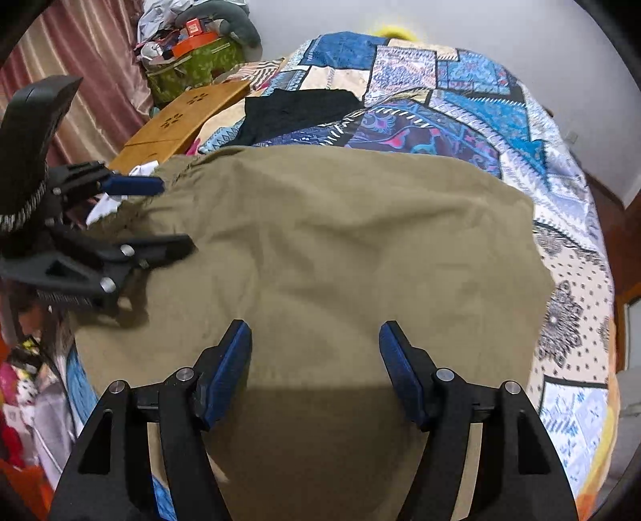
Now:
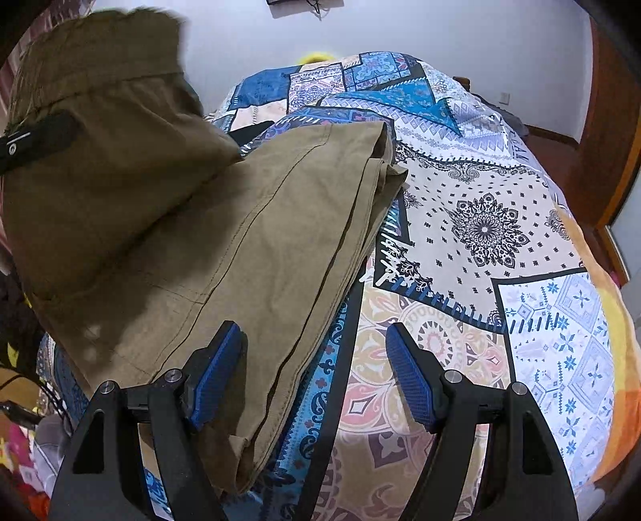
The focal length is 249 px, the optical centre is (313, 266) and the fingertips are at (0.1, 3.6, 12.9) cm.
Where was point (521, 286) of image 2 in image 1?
[560, 388]
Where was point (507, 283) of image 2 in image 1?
[552, 382]
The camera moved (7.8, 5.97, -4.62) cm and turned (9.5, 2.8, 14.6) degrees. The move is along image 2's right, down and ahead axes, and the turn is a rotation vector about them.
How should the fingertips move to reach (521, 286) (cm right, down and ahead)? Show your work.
In image 1: (560, 388)
Lens distortion: too large to triangulate
Depth ≈ 17.0 cm
Right of the camera ≈ 19.3 cm
Down from the camera ≈ 1.9 cm
Offset = (right, down, depth) - fingertips = (19.3, 1.9, 17.0) - (0.1, 3.6, 12.9) = (19.2, -1.7, 4.1) cm
Would the fingertips close on that exact spot? no
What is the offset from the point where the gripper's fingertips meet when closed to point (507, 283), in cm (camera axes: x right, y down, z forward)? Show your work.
In image 1: (552, 382)
Lens distortion: too large to triangulate
Depth ≈ 17.9 cm
Right of the camera ≈ 18.1 cm
Down from the camera ≈ 1.6 cm
Offset = (right, down, depth) - fingertips = (18.1, 1.6, 17.9) - (0.1, 3.6, 12.9) = (18.0, -2.0, 5.0) cm
Would the fingertips close on that exact spot? no
